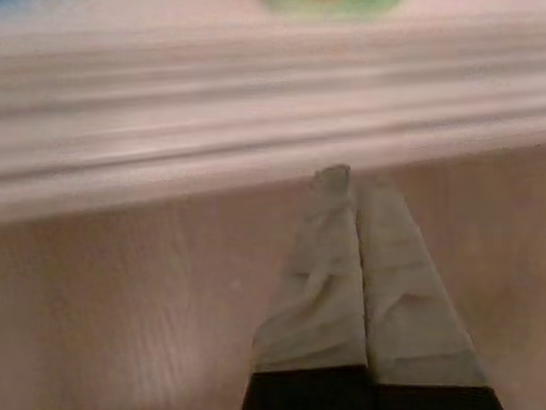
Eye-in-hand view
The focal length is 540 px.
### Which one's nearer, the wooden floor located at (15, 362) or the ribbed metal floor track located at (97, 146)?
the ribbed metal floor track

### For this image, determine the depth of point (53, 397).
52.0 centimeters

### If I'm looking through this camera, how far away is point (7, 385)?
50.4 centimeters

